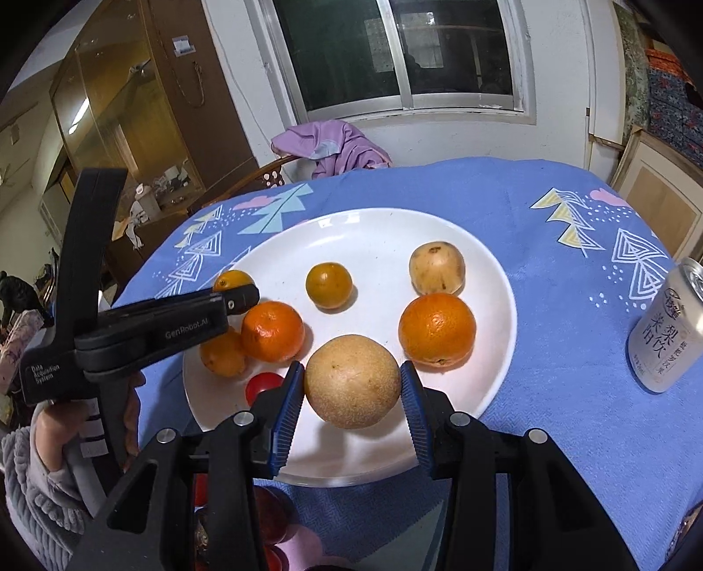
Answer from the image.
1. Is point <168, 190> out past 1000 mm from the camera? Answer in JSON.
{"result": true}
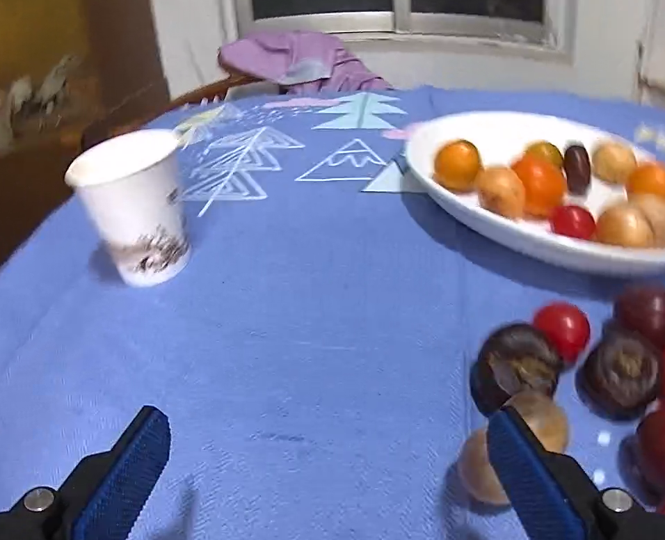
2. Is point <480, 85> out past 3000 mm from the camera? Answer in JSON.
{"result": false}
